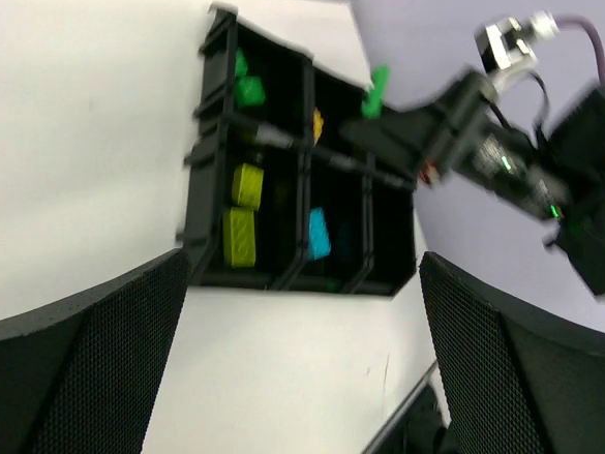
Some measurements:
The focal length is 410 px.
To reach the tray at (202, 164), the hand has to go left.
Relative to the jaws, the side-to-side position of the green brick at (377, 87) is 0.054 meters to the right.
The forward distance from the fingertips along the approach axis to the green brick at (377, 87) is 0.222 meters.
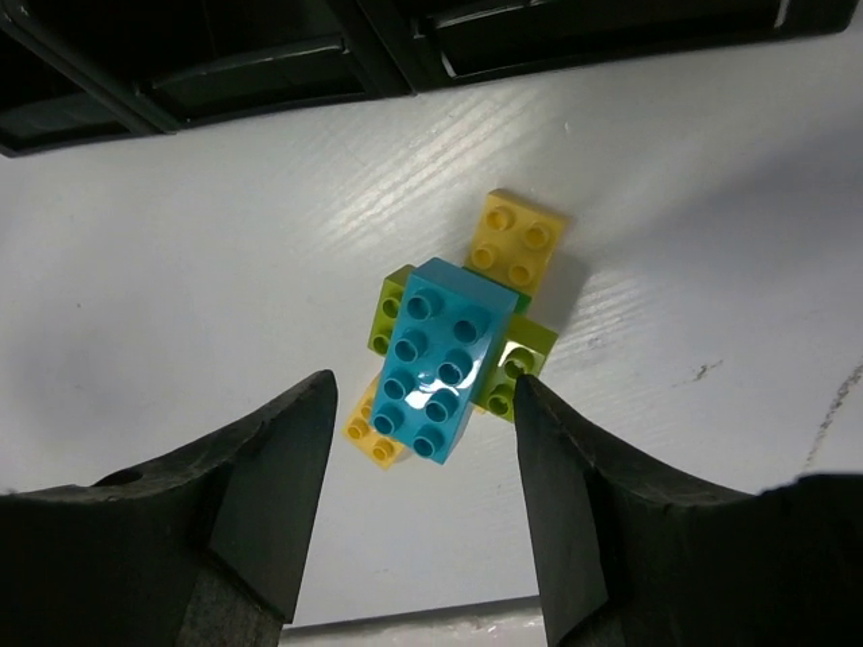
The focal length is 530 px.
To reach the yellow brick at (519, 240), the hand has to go right.
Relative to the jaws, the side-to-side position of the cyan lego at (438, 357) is 0.004 meters to the right.
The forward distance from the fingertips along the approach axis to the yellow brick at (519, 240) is 0.072 meters.
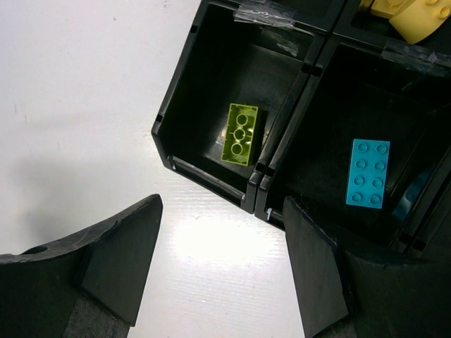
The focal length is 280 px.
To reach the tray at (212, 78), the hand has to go left.
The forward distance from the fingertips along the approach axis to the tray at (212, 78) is 0.192 meters.
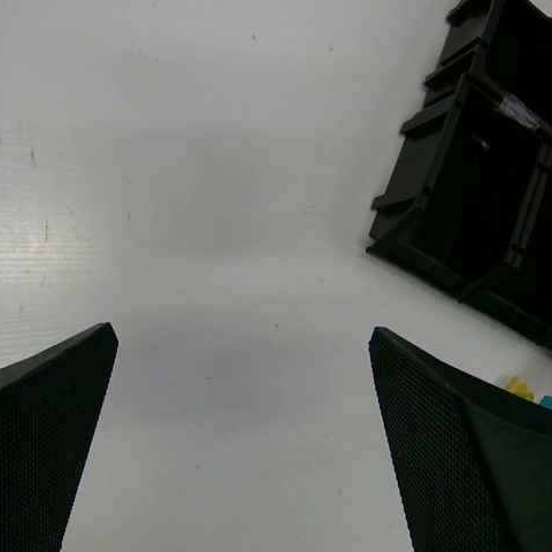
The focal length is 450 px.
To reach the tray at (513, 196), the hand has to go right.
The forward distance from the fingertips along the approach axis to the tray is 0.269 meters.
